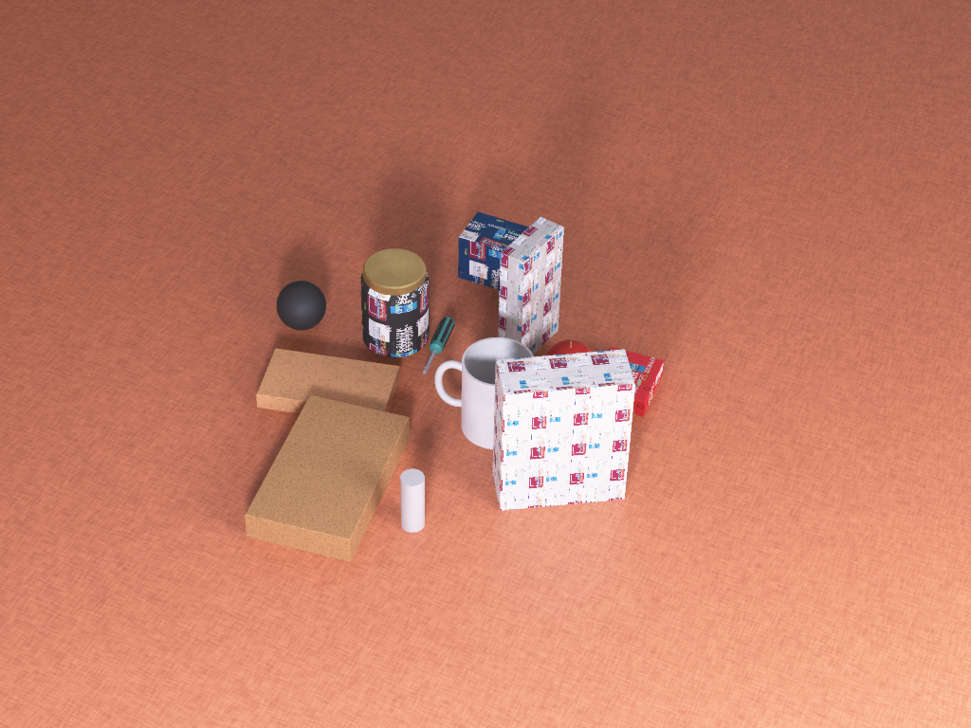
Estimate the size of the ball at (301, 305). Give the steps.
True span: about 6.5 cm
Edges: (276, 305), (325, 305)
Span in the image = 325 - 276 = 49 px
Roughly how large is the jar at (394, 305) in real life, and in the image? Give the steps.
True span: about 14.3 cm
Edges: (394, 248), (394, 356)
Span in the image = 356 - 248 = 108 px
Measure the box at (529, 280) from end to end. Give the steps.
True span: about 16.6 cm
Edges: (526, 346), (533, 223)
Span in the image = sqrt((533 - 526)^2 + (346 - 223)^2) = 123 px
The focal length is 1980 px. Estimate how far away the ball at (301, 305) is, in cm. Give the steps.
Depth = focal length * true span / span in the image = 1980 * 6.5 / 49 = 262.7 cm
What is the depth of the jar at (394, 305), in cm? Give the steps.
Depth = focal length * true span / span in the image = 1980 * 14.3 / 108 = 262.2 cm
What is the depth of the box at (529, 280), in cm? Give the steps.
Depth = focal length * true span / span in the image = 1980 * 16.6 / 123 = 267.2 cm
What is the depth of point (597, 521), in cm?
241.6
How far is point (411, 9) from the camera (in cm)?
326.3
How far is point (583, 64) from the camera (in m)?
3.152
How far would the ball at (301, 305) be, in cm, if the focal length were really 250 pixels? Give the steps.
Depth = focal length * true span / span in the image = 250 * 6.5 / 49 = 33.2 cm
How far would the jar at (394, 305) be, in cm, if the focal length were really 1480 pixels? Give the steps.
Depth = focal length * true span / span in the image = 1480 * 14.3 / 108 = 196.0 cm
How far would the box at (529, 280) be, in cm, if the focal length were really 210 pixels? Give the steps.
Depth = focal length * true span / span in the image = 210 * 16.6 / 123 = 28.3 cm
